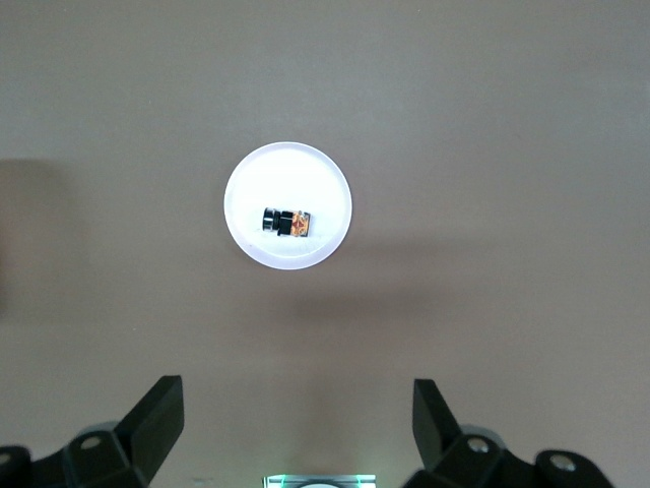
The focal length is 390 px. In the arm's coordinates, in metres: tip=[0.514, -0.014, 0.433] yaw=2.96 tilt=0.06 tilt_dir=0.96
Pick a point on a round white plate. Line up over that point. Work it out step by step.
Round white plate: at (289, 177)
Spot straight below the gripper: (324, 235)
Error right in the image ≈ -0.050 m
Error up in the image ≈ 0.087 m
Image right, in the arm's axes = (cos(yaw), sin(yaw)) = (cos(2.96), sin(2.96)) = (-0.984, 0.181)
Image up, in the arm's axes = (-sin(yaw), cos(yaw)) = (-0.181, -0.984)
Move = error right × image right + error up × image up = -0.050 × (-0.984, 0.181) + 0.087 × (-0.181, -0.984) = (0.033, -0.095) m
Goal = tip + move = (0.514, -0.014) + (0.033, -0.095) = (0.547, -0.109) m
Distance to move = √(0.033² + (-0.095)²) = 0.101 m
Lined up already (within 0.02 m)? 0.101 ≥ 0.02, so no
